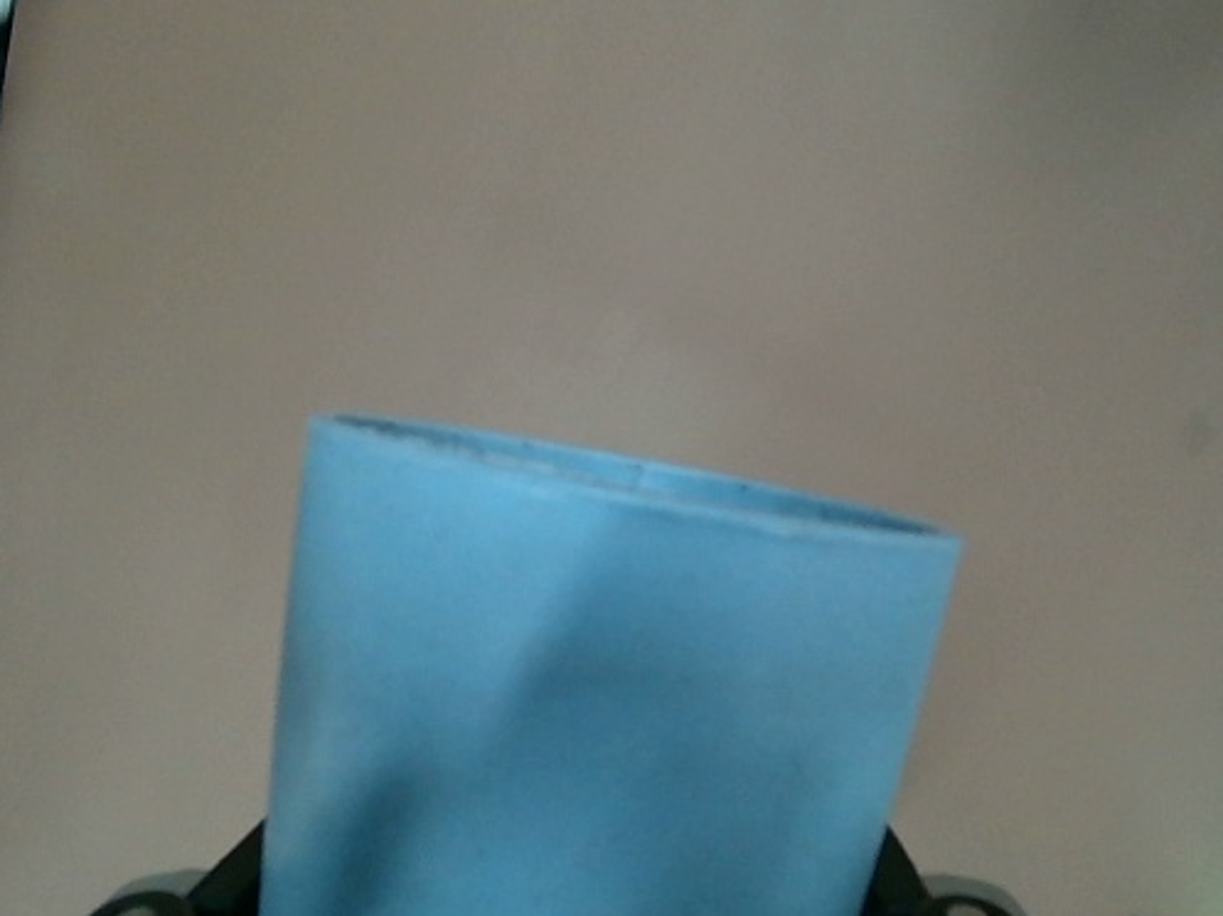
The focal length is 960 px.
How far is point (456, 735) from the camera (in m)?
0.109
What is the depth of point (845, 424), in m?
0.523
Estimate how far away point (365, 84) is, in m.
0.510
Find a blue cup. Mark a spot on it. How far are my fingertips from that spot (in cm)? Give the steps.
Where the fingertips would meet: at (580, 836), depth ≈ 16.4 cm
Blue cup: at (596, 710), depth ≈ 10.4 cm
Ahead = object depth - fingertip depth = 10.4 - 16.4 = -6.0 cm
Right of the fingertips ≈ 0.6 cm
Down from the fingertips ≈ -3.7 cm
Straight-line distance = √(ahead² + right² + down²) = √((-6.0)² + 0.6² + (-3.7)²) = 7.1 cm
